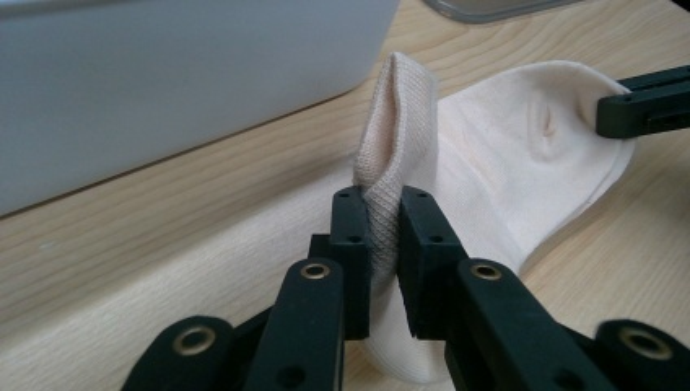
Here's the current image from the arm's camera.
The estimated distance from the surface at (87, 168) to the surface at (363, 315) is 116 mm.
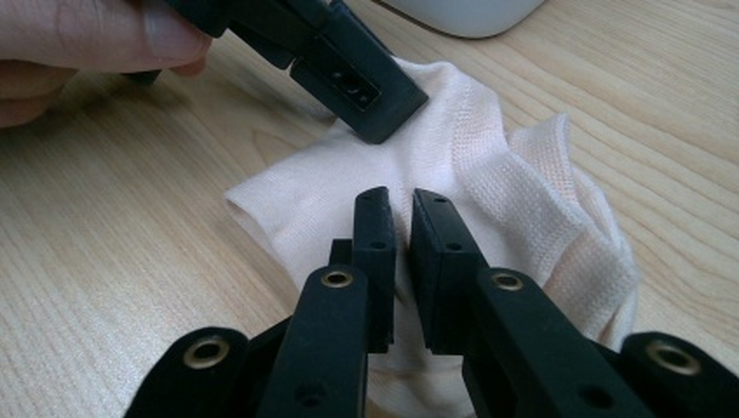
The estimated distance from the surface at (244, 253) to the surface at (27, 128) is 100 mm.
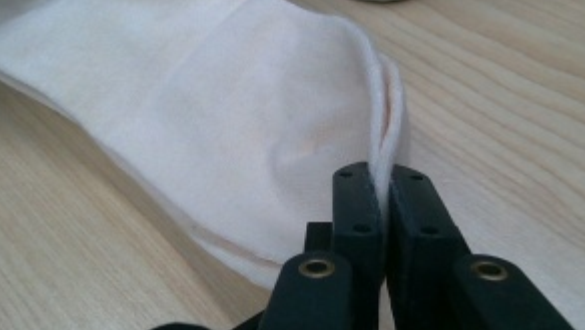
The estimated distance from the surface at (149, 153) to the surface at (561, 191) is 139 mm.
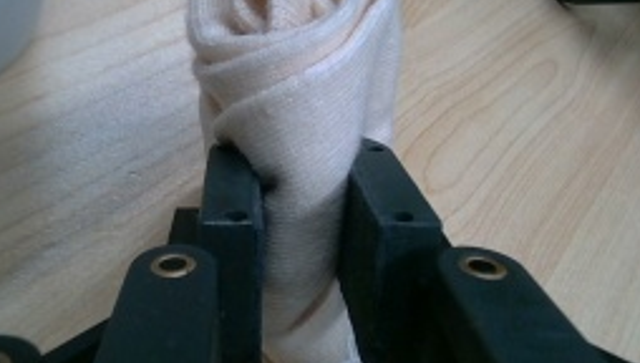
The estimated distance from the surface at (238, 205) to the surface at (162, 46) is 94 mm.
